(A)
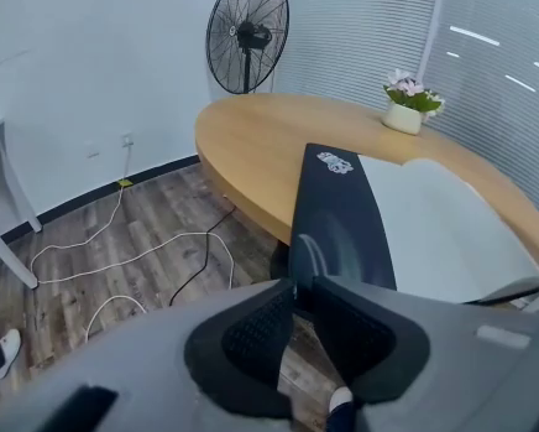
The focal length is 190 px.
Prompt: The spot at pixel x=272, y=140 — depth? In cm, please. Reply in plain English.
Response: The spot at pixel x=272, y=140 has a depth from the camera of 27.1 cm.

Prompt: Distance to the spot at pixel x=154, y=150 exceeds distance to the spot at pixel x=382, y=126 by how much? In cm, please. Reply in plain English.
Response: Along the viewing axis, the spot at pixel x=154, y=150 lies beyond the spot at pixel x=382, y=126 by 86.7 cm.

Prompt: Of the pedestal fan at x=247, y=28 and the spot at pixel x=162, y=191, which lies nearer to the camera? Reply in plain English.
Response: Of the pedestal fan at x=247, y=28 and the spot at pixel x=162, y=191, nearest the camera position is the pedestal fan at x=247, y=28.

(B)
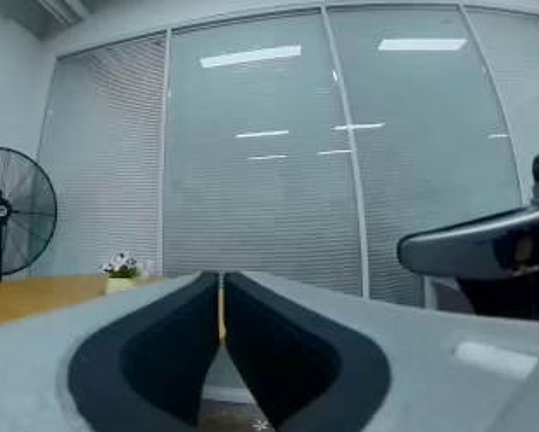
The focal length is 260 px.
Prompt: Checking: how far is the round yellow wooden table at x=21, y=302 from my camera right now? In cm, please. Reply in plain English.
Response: Looking through the camera, the round yellow wooden table at x=21, y=302 is about 65.0 cm away.

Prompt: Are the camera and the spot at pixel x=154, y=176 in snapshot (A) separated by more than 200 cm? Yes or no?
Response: no

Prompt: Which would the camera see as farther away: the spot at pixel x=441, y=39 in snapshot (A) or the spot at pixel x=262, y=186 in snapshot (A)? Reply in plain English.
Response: Of the pair the spot at pixel x=441, y=39 in snapshot (A) and the spot at pixel x=262, y=186 in snapshot (A), the one farther out is the spot at pixel x=441, y=39 in snapshot (A).

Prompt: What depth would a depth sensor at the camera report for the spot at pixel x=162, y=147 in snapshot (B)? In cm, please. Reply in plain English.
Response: The distance from the camera to the spot at pixel x=162, y=147 in snapshot (B) is 145.5 cm.

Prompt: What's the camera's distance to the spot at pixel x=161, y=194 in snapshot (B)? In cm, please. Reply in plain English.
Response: Measured from the camera, the spot at pixel x=161, y=194 in snapshot (B) is 145.0 cm away.

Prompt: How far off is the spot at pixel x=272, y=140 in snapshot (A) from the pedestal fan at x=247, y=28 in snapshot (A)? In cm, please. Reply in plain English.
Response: distance from the pedestal fan at x=247, y=28 in snapshot (A) to the spot at pixel x=272, y=140 in snapshot (A) is roughly 113.5 cm

